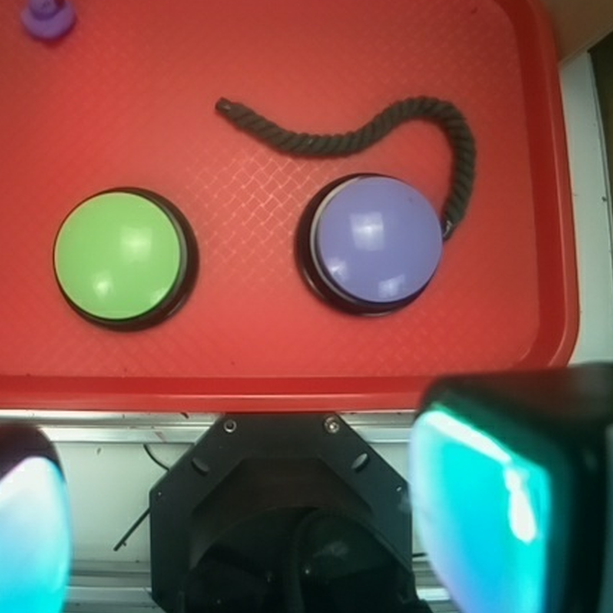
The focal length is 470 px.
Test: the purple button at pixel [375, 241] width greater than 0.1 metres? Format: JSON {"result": false}
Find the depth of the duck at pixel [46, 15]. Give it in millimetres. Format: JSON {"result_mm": 283}
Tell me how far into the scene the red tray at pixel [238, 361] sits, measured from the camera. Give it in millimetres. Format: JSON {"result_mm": 287}
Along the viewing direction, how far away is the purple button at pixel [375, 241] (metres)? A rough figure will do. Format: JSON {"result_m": 0.26}
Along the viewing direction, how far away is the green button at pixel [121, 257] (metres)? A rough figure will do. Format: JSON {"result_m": 0.26}
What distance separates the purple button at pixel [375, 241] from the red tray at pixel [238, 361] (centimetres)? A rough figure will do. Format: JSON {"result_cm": 11}
